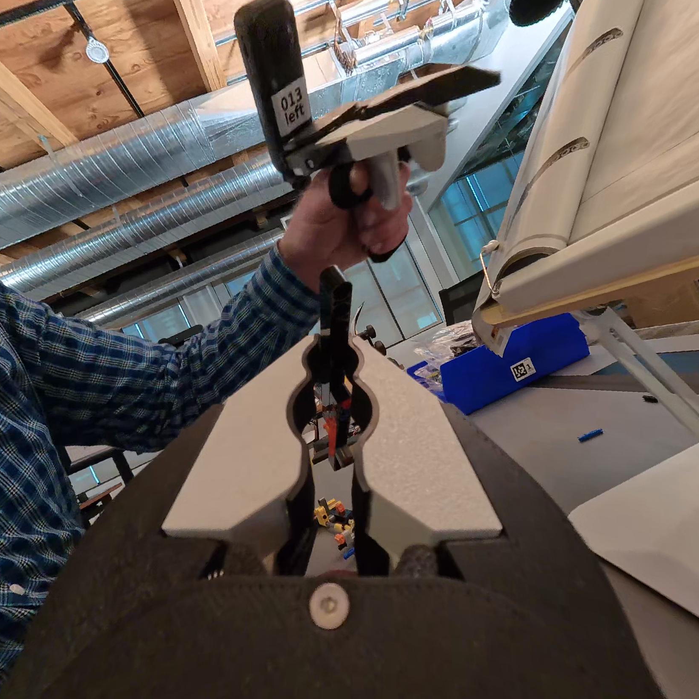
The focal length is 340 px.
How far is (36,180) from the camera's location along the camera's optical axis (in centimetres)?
235.2

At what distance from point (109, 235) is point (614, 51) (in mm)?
3841

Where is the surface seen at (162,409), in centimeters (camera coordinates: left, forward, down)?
(22.7, 39.5, 7.4)

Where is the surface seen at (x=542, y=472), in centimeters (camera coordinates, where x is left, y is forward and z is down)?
(-18.5, 33.1, 12.1)

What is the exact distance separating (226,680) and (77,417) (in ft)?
1.42

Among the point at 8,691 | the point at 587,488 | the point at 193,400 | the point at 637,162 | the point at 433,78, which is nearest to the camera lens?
the point at 8,691

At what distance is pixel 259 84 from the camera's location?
269mm

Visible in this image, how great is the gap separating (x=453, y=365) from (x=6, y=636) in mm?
580

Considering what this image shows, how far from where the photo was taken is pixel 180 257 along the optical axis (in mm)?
4591

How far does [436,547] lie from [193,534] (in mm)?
45

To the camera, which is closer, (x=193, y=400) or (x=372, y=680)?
(x=372, y=680)

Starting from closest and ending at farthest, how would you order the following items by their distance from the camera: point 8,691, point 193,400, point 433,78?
point 8,691 → point 433,78 → point 193,400

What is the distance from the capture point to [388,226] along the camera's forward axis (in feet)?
1.01

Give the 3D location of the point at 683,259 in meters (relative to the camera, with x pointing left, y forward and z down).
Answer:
(-0.131, 0.144, -0.034)

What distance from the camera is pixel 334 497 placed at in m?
0.50

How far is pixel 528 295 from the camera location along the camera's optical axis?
22.2 cm

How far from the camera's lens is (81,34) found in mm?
2240

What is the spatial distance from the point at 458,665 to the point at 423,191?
573.7 cm

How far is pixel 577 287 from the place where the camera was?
0.631ft

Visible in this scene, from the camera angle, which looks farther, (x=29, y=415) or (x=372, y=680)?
(x=29, y=415)

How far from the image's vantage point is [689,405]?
0.753 ft

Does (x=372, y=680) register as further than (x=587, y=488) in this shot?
No

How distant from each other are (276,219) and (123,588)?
5392mm
